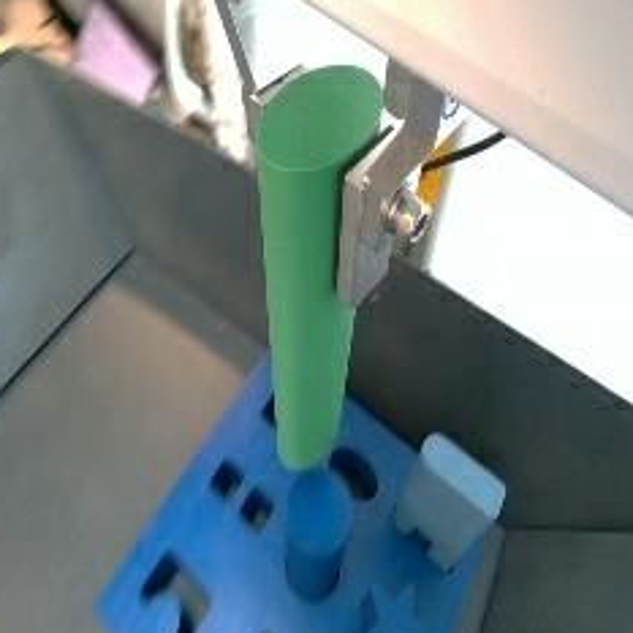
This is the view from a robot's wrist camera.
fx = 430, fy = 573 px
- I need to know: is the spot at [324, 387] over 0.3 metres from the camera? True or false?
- False
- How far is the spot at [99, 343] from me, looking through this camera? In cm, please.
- Roughly 47.6 centimetres.
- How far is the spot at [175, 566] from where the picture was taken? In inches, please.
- I'd say 13.9 inches.
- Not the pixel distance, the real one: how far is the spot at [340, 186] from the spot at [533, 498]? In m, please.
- It's about 0.347 metres.
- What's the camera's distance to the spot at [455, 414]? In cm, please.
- Looks like 38.3 centimetres.
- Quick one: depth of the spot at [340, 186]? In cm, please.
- It's 11.6 centimetres away.
